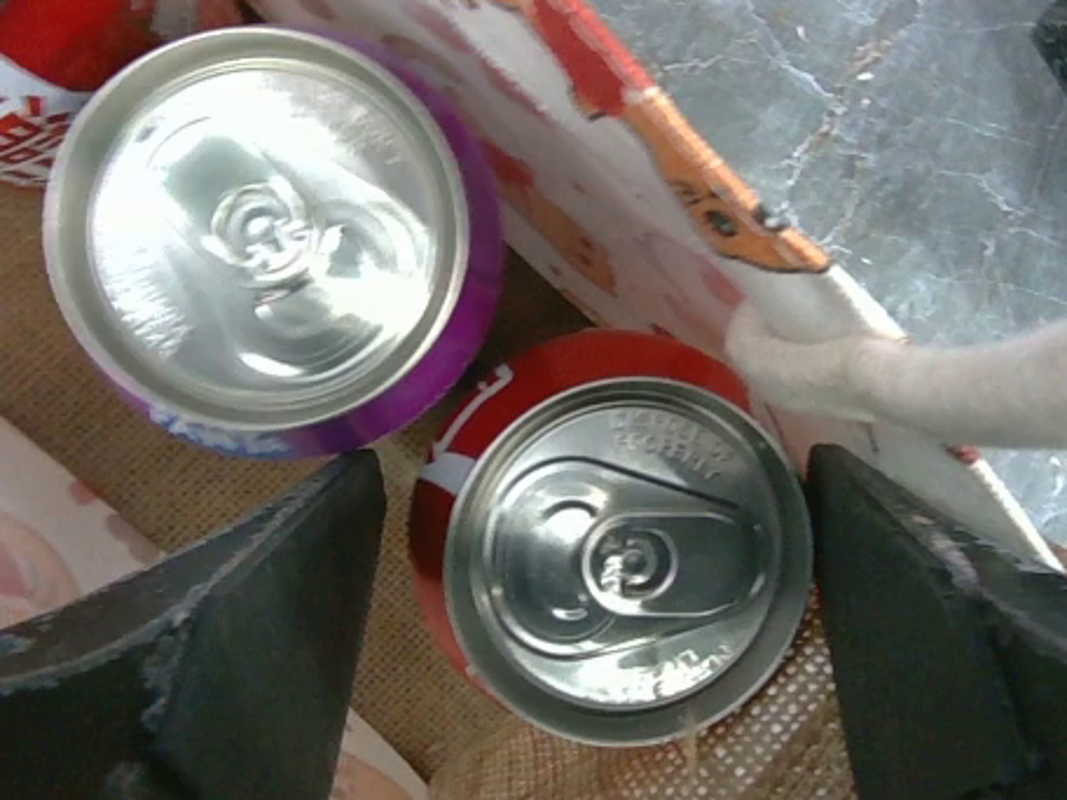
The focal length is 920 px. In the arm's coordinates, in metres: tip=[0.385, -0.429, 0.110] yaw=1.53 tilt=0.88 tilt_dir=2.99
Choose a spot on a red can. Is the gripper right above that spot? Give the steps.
Red can: pixel (614, 546)
Going straight down, the gripper lands at: (589, 464)
Gap right in the picture ≈ 0.000 m
Gap up in the picture ≈ -0.007 m
Picture right, in the arm's axes = (cos(yaw), sin(yaw)) = (cos(1.53), sin(1.53)) = (0.041, 0.999)
Picture up, in the arm's axes = (-sin(yaw), cos(yaw)) = (-0.999, 0.041)
Move = gap right × picture right + gap up × picture up = 0.000 × (0.041, 0.999) + (-0.007) × (-0.999, 0.041) = (0.007, 0.000) m
New position = tip + move = (0.385, -0.429) + (0.007, 0.000) = (0.392, -0.429) m
Length of the move = √(0.007² + 0.000²) = 0.007 m
Lined up (within 0.02 m)? 0.007 < 0.02, so yes
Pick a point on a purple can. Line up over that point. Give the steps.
Purple can: pixel (274, 253)
Going straight down, the gripper lands at: (589, 464)
Gap right in the picture ≈ -0.044 m
Gap up in the picture ≈ 0.032 m
Picture right, in the arm's axes = (cos(yaw), sin(yaw)) = (cos(1.53), sin(1.53)) = (0.041, 0.999)
Picture up, in the arm's axes = (-sin(yaw), cos(yaw)) = (-0.999, 0.041)
Move = gap right × picture right + gap up × picture up = -0.044 × (0.041, 0.999) + 0.032 × (-0.999, 0.041) = (-0.034, -0.043) m
New position = tip + move = (0.385, -0.429) + (-0.034, -0.043) = (0.351, -0.472) m
Length of the move = √((-0.034)² + (-0.043)²) = 0.055 m
Lined up already (within 0.02 m)? 0.055 ≥ 0.02, so no
